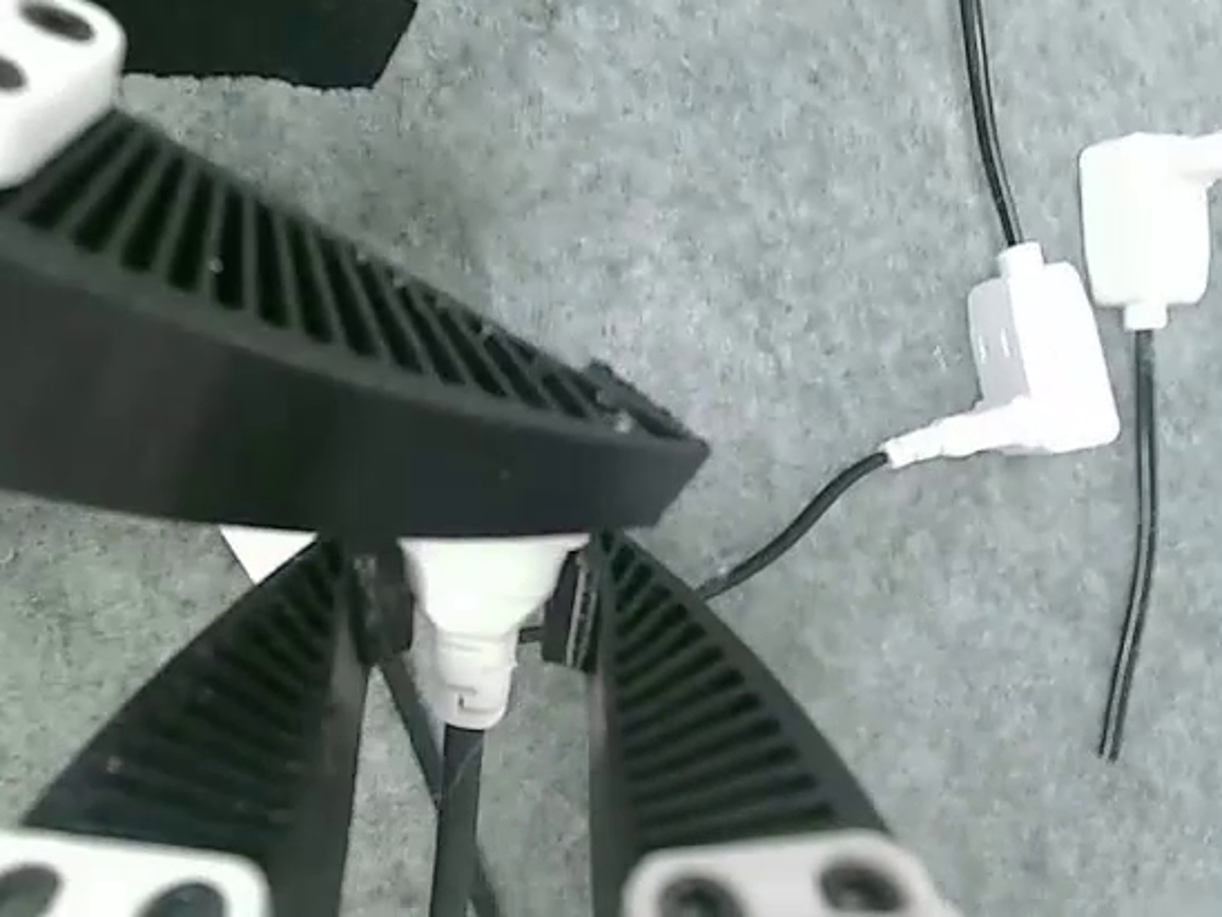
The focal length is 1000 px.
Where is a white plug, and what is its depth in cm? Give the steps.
Pixel: (1149, 181)
Edges: (1154, 134), (1159, 326)
Apparent span = √((1159 - 1154)² + (326 - 134)²) = 192 px
Real span ≈ 5.6 cm
Distance from the camera = focal length · real span / apparent span = 1000 · 5.6 / 192 = 29.2 cm
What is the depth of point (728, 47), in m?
0.265
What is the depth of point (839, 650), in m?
0.261
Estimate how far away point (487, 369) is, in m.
0.084
